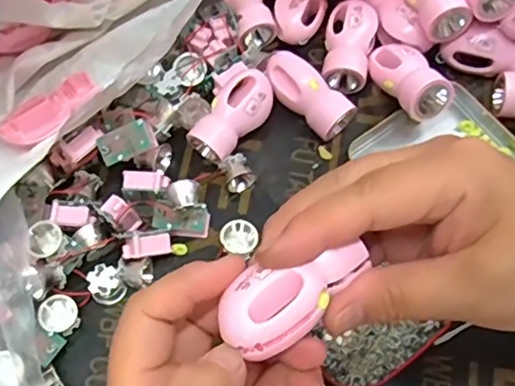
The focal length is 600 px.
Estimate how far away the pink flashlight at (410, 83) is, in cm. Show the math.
Opposite edges: (376, 48), (440, 111)
True span ≈ 5.8 cm
Span in pixels = sqrt((440 - 376)^2 + (111 - 48)^2) = 90 px
Distance = focal length * true span / span in pixels = 600 * 5.8 / 90 = 38.7 cm
